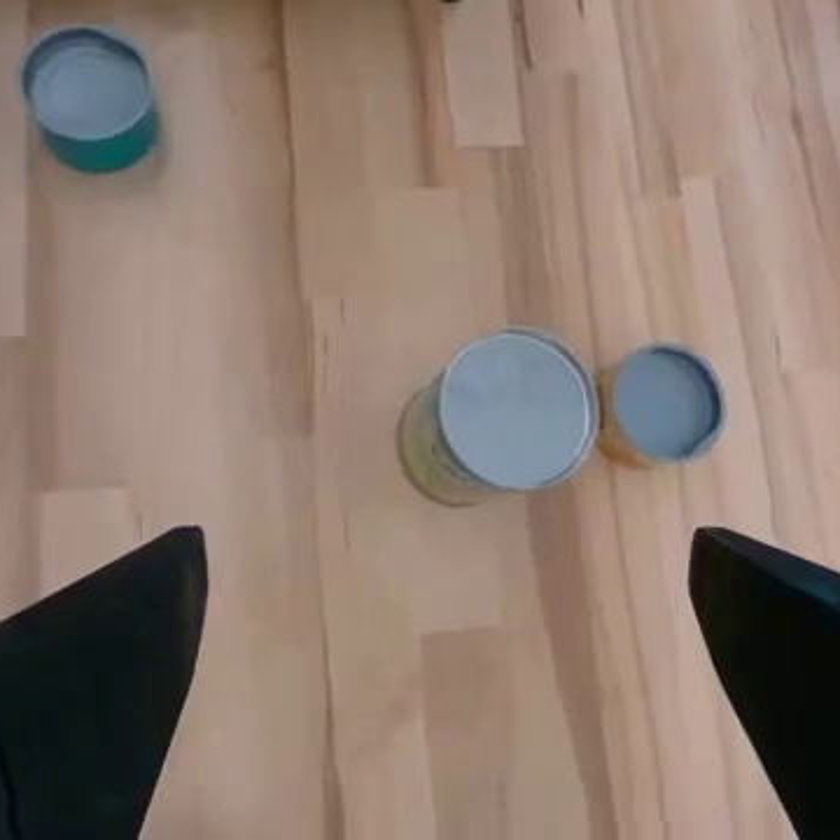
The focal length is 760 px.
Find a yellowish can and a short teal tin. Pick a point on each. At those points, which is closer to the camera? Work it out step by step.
Yellowish can: at (500, 421), depth ≈ 31.2 cm
Short teal tin: at (92, 94), depth ≈ 37.7 cm
Depths: 31.2 < 37.7
Closer to the camera: yellowish can
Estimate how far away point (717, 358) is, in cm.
44.3
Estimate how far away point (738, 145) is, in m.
0.473
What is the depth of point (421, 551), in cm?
39.3
